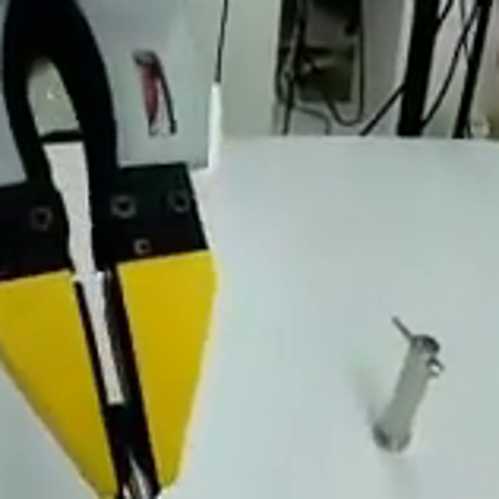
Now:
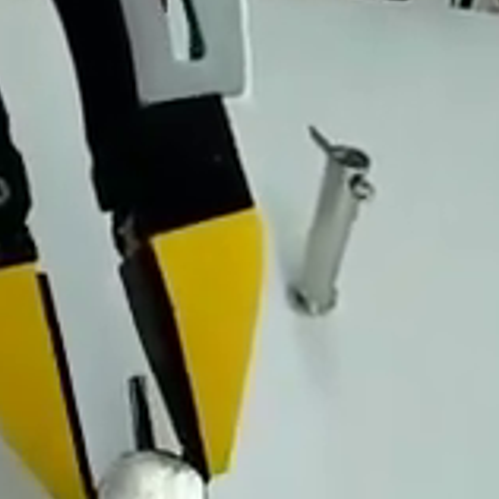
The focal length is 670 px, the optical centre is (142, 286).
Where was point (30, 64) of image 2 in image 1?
hidden
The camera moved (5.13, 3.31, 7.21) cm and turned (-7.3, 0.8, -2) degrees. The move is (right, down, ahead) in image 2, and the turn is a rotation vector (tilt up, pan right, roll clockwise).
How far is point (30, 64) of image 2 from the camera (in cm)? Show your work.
In image 1: hidden, so can't triangulate
Depth ≈ 37.5 cm
